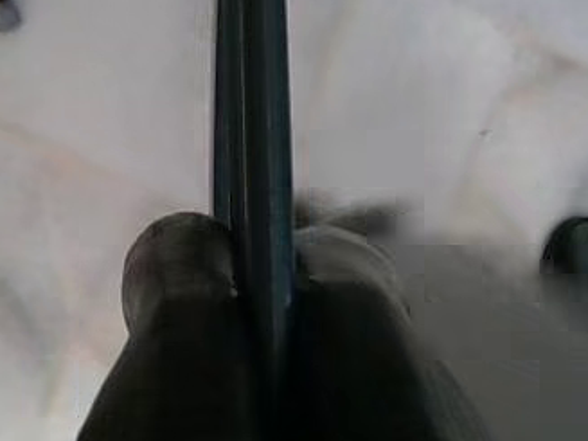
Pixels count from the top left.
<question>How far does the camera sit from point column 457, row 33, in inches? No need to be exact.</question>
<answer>approximately 25 inches</answer>
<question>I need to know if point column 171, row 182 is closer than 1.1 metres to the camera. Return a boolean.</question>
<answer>true</answer>
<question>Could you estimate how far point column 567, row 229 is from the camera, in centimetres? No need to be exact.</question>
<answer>approximately 65 centimetres</answer>
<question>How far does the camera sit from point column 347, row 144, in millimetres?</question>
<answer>approximately 627 millimetres</answer>
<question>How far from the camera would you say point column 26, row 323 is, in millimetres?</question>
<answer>approximately 619 millimetres</answer>
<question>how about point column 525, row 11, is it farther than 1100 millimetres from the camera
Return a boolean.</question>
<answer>false</answer>
